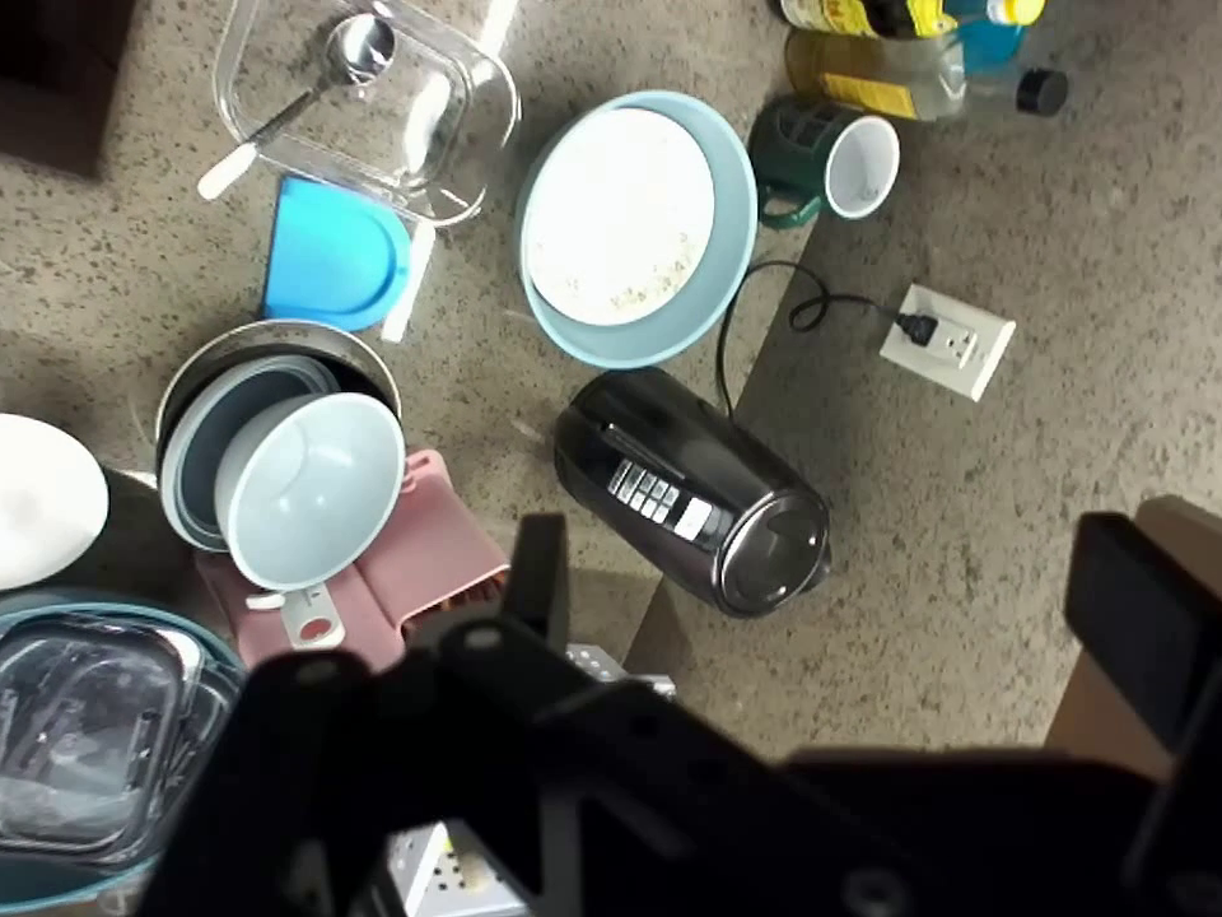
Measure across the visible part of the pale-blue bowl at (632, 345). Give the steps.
Physical size ≈ 21.3 cm
Edges: (623, 96), (651, 364)
Size in pixels = √((651 − 623)² + (364 − 96)²) = 269 px
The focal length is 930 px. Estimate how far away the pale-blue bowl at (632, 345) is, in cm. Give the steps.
Distance = focal length × physical size / size in pixels = 930 × 21.3 / 269 = 73.6 cm
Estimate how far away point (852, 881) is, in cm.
7.0
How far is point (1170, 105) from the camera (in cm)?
69.6
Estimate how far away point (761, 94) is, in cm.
85.2
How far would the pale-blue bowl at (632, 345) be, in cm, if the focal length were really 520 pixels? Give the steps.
Distance = focal length × physical size / size in pixels = 520 × 21.3 / 269 = 41.2 cm
